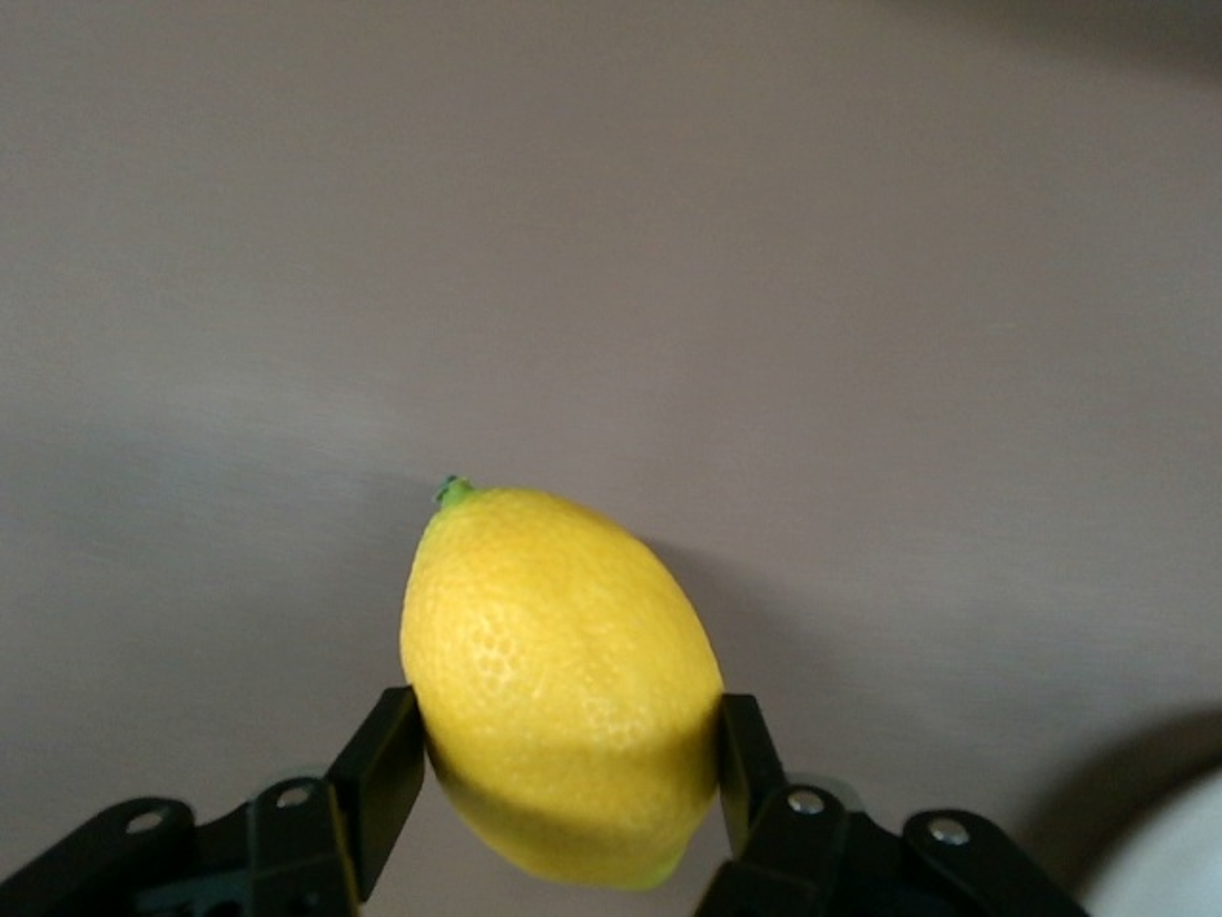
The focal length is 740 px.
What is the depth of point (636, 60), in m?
0.245
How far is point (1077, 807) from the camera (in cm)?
20.9
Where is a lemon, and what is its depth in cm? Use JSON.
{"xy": [562, 663], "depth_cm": 12.2}
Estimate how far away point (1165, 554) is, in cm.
21.7
